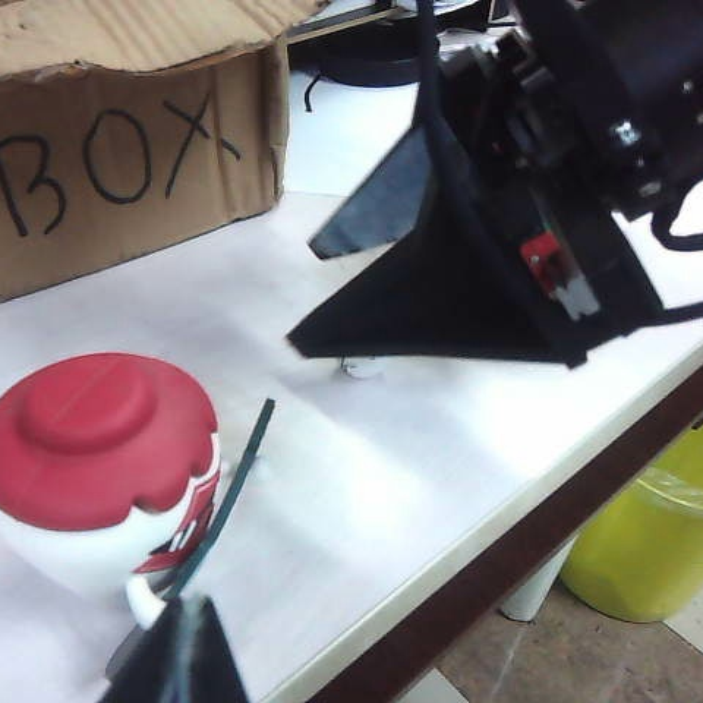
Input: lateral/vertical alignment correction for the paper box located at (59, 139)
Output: Left by 8 cm, up by 2 cm.
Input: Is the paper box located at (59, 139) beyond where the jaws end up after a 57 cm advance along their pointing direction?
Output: No.
